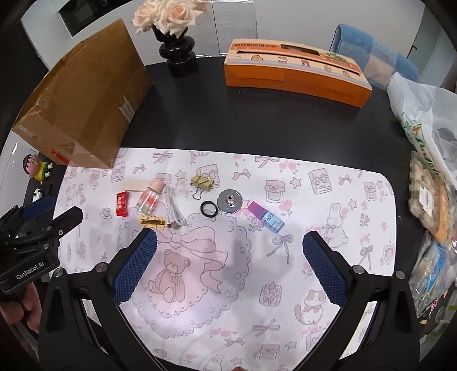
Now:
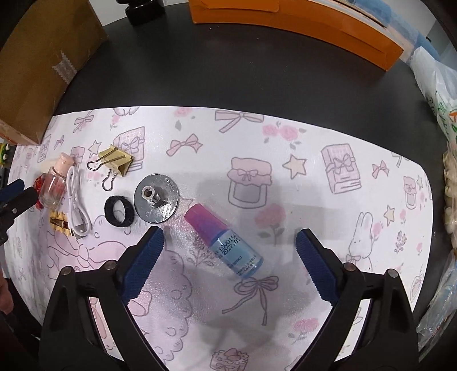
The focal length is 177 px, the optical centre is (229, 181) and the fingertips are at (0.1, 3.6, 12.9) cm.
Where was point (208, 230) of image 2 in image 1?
[260, 212]
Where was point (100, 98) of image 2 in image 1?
[173, 141]
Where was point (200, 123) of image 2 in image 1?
[248, 163]
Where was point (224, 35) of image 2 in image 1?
[250, 99]
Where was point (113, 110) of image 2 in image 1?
[189, 151]
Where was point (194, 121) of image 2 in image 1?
[245, 162]
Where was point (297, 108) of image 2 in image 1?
[298, 148]
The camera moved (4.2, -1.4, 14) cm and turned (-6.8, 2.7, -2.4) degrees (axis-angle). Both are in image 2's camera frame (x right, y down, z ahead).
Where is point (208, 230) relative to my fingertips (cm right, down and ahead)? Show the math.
In image 1: (260, 212)
Lens distortion: too large to triangulate
Depth by eye ≈ 10.4 cm
Right of the camera = (x - centre x) · depth / focal length = (208 - 229) · 10.4 / 177 = -1.2 cm
Down from the camera = (y - centre y) · depth / focal length = (230 - 181) · 10.4 / 177 = 2.9 cm
Offset = (right, down, depth) - fingertips = (-1.2, 2.9, 10.4) - (0.1, 3.6, 12.9) = (-1.3, -0.7, -2.5) cm
Would the fingertips close on that exact spot? maybe
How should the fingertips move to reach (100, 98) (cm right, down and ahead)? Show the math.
In image 1: (173, 141)
Lens distortion: too large to triangulate
Depth by eye ≈ 15.3 cm
Right of the camera ≈ -15.4 cm
Down from the camera ≈ -10.0 cm
Offset = (right, down, depth) - fingertips = (-15.4, -10.0, 15.3) - (0.1, 3.6, 12.9) = (-15.5, -13.6, 2.4) cm
Would the fingertips close on that exact spot? no
